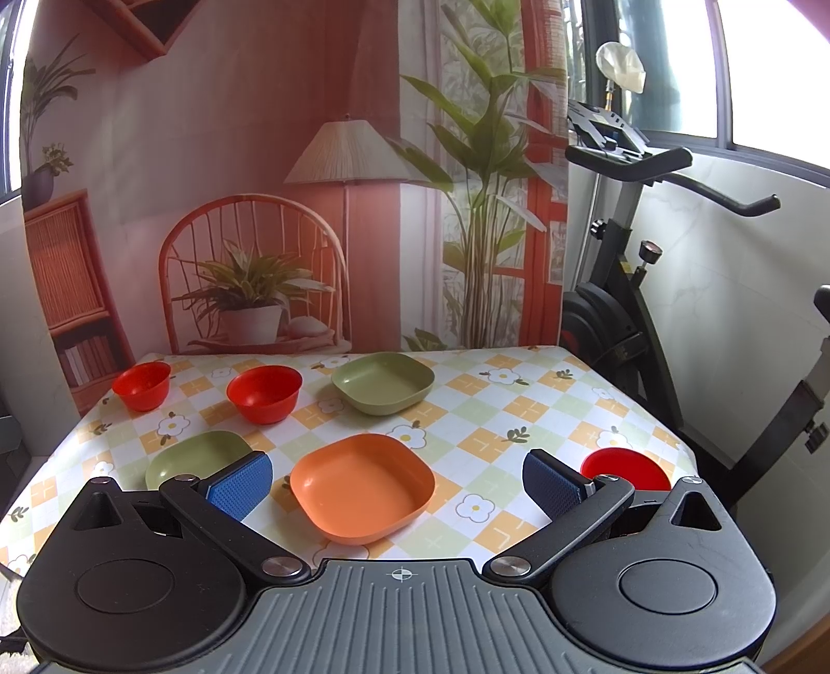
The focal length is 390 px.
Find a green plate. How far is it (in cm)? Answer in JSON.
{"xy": [382, 384], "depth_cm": 64.4}
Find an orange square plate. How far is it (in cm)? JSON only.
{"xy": [361, 488], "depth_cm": 43.8}
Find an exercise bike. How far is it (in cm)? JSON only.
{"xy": [609, 331], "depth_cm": 83.7}
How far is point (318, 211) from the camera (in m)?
0.71
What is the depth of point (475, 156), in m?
0.71
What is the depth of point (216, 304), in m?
0.78
